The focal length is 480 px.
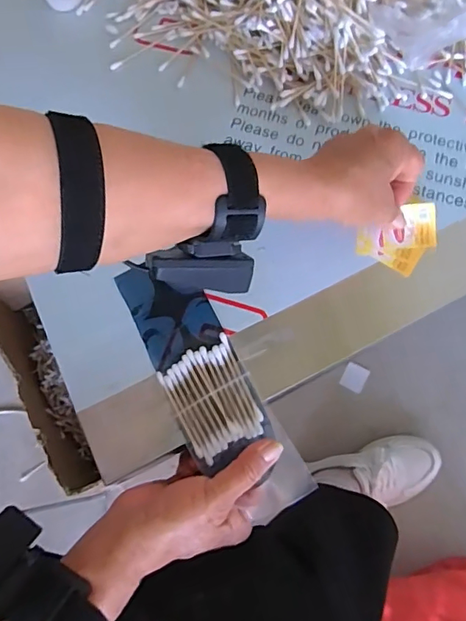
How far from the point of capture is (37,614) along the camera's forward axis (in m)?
0.277

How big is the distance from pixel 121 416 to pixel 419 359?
1.998 feet

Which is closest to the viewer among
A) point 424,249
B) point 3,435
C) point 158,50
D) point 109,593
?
point 109,593

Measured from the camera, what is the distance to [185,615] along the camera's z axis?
0.317 metres

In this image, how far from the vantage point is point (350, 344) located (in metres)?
0.369

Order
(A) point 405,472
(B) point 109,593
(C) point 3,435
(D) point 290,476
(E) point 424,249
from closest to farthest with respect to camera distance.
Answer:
(B) point 109,593
(D) point 290,476
(E) point 424,249
(A) point 405,472
(C) point 3,435

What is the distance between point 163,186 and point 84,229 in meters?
0.049

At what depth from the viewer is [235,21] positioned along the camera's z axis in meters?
0.433

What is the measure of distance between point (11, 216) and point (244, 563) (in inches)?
11.10

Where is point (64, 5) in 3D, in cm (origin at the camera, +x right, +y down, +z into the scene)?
(-16.4, -30.0, 47.5)

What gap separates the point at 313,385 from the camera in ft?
2.584

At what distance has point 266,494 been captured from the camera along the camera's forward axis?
1.121 feet

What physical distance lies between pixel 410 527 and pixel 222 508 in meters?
0.545

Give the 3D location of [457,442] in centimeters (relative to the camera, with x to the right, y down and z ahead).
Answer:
(38.5, 22.5, 80.0)

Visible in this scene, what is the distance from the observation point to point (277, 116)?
0.432 metres

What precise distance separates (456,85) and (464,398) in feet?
1.848

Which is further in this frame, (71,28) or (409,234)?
(71,28)

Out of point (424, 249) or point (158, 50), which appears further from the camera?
point (158, 50)

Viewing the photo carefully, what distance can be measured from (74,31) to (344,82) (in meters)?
0.277

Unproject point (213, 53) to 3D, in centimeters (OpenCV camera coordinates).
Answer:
(-1.8, -24.6, 45.2)

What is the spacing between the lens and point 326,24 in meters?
0.401

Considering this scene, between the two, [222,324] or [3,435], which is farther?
[3,435]

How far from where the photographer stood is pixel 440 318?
824 mm
